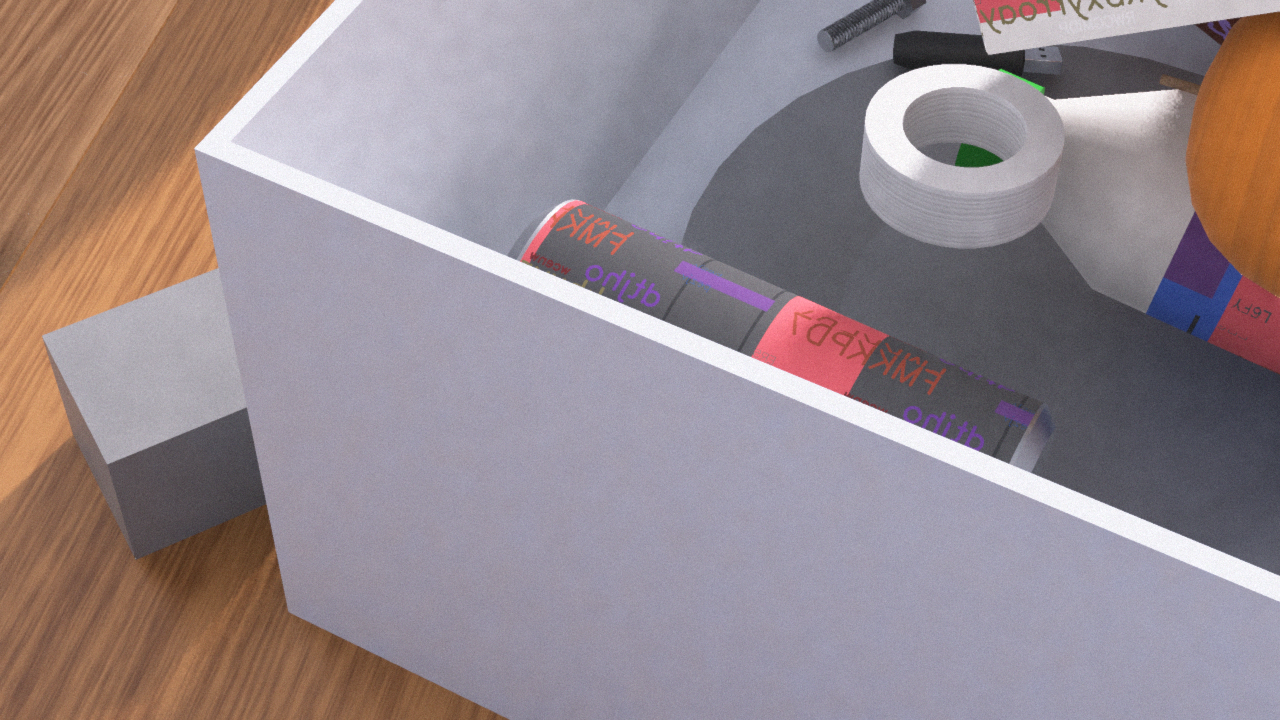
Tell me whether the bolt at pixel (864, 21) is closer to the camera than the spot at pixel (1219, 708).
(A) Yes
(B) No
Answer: B
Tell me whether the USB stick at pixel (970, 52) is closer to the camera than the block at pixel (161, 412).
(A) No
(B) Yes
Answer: A
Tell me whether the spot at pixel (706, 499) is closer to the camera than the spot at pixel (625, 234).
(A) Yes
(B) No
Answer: A
